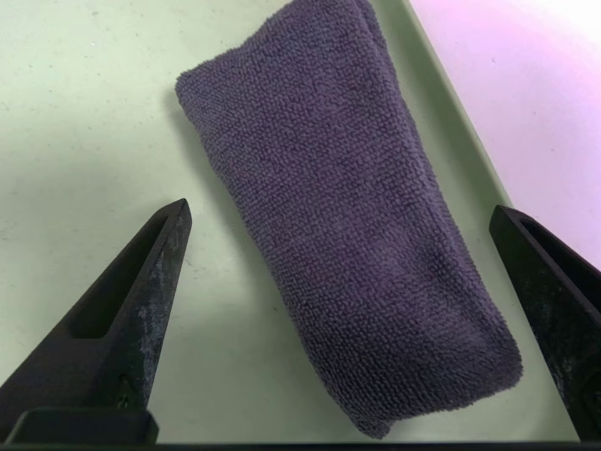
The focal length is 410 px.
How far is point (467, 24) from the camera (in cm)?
16.5
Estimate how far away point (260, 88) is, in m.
0.107
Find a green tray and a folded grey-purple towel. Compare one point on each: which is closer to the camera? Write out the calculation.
Green tray: at (34, 124), depth ≈ 13.7 cm
Folded grey-purple towel: at (347, 238), depth ≈ 9.9 cm
Depths: 9.9 < 13.7
Answer: folded grey-purple towel
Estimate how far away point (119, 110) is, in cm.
14.1
